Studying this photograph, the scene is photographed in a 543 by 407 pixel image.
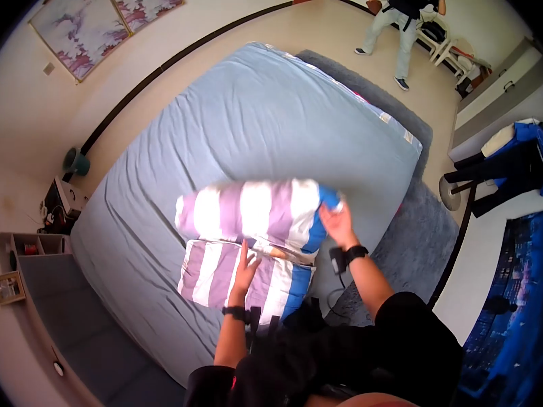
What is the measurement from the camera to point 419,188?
142.7 centimetres

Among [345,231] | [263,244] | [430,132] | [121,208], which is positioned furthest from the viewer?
[430,132]

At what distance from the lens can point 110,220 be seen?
0.91 meters

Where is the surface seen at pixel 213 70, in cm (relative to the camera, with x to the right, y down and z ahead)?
(-38.8, -91.0, 117.2)

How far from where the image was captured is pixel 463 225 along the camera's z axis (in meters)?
1.34

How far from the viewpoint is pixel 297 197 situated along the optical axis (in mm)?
587

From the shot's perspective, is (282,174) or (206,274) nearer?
(206,274)

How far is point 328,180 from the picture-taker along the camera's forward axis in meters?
0.98

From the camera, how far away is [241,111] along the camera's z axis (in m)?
1.10

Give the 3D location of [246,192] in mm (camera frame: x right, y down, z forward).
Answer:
(-72, -31, 615)

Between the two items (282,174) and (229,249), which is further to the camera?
(282,174)

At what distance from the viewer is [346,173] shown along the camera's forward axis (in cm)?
98.0

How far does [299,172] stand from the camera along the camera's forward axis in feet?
3.25

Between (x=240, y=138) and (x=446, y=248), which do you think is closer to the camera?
(x=240, y=138)

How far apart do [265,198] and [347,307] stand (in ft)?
3.77

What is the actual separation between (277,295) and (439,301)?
1459mm

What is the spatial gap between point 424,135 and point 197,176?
2.10 m

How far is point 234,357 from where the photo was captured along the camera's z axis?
1.128ft

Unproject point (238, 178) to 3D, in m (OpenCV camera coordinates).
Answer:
(-0.154, -0.117, 0.978)

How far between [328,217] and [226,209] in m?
0.30

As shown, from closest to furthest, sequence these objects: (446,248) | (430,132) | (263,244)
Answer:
(263,244) < (446,248) < (430,132)

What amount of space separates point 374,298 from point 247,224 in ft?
1.39

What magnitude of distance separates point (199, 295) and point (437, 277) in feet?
6.02
